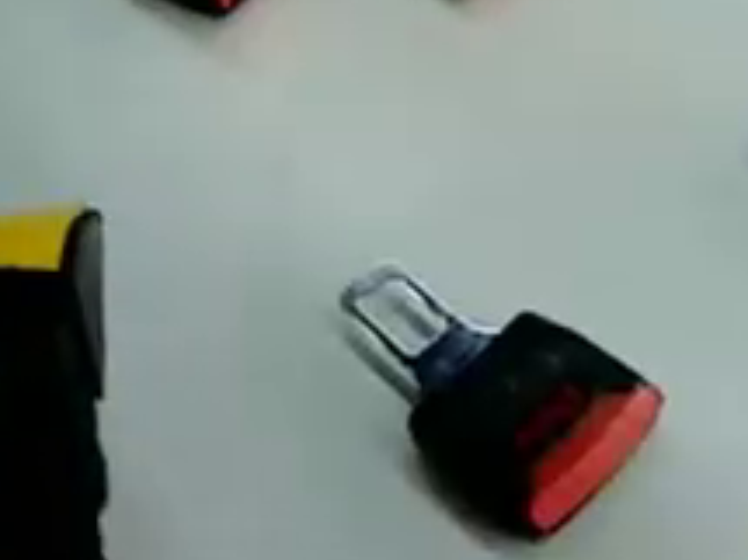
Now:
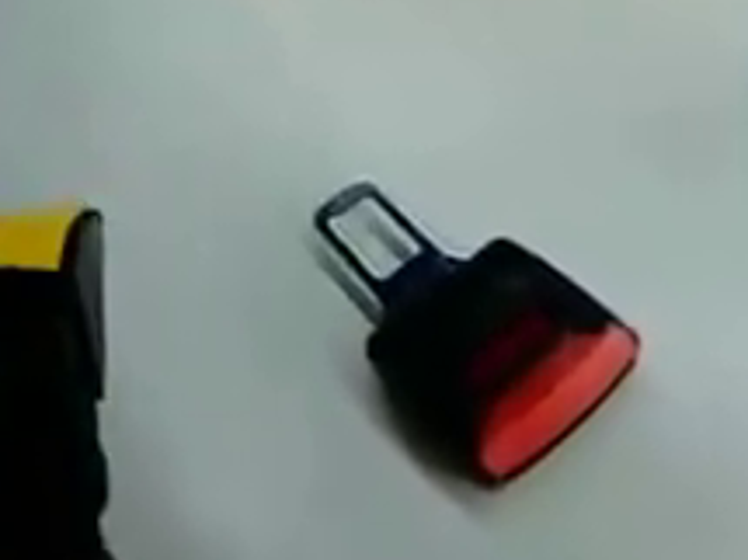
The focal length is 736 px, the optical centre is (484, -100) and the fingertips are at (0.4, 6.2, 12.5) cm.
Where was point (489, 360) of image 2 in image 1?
[532, 425]
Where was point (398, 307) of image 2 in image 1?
[432, 382]
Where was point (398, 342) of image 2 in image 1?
[435, 415]
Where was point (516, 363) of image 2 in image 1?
[555, 425]
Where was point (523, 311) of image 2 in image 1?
[557, 377]
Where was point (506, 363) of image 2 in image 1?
[546, 426]
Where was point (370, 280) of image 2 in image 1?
[402, 357]
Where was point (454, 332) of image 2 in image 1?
[490, 401]
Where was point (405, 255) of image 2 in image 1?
[433, 333]
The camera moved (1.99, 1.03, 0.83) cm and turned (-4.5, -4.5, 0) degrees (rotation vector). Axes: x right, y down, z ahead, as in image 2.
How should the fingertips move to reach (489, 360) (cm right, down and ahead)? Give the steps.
Match in image 1: (532, 425)
Lens distortion: too large to triangulate
Depth by eye ≈ 13.3 cm
Right of the camera ≈ 0.1 cm
Down from the camera ≈ 9.7 cm
Offset = (right, down, depth) - fingertips = (0.1, 9.7, 13.3) - (0.4, 6.2, 12.5) = (-0.3, 3.5, 0.8) cm
Is that point where the fingertips would close? no
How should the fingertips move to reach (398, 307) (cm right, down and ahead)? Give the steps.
Match in image 1: (432, 382)
Lens distortion: large, but it mostly cancels out here
With the camera's turn undone = (432, 382) rotated by (4.5, 4.5, 0) degrees = (491, 302)
Shift in x = 491 - 398 = 93 px
Pixels from centre = 491 - 484 = 7 px
Depth = (focal length · move right - pixels from centre · move ahead) / shift = (736 · 1.99 - 7 · 0.83) / 93 = (1464.64 - 5.81) / 93 = 1458.83 / 93 = 15.7 cm
Right of the camera ≈ -2.1 cm
Down from the camera ≈ 9.9 cm
Offset = (right, down, depth) - fingertips = (-2.1, 9.9, 15.7) - (0.4, 6.2, 12.5) = (-2.5, 3.7, 3.2) cm
Is that point where the fingertips would close? no
